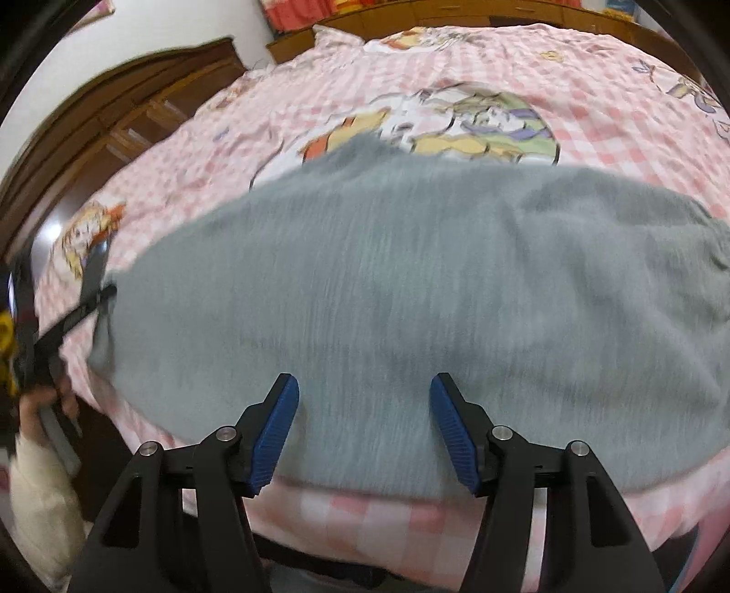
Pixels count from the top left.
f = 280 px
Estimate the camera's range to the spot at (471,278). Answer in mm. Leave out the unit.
125
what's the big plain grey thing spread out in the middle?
it's a piece of soft grey fabric, maybe a garment or a blanket.
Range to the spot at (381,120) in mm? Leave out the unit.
247
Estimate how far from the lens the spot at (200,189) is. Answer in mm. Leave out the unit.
368
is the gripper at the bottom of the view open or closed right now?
it's open, with a clear gap between its two fingers.
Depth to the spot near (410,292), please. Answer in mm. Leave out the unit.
131
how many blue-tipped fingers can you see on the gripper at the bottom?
there are two blue-tipped fingers.
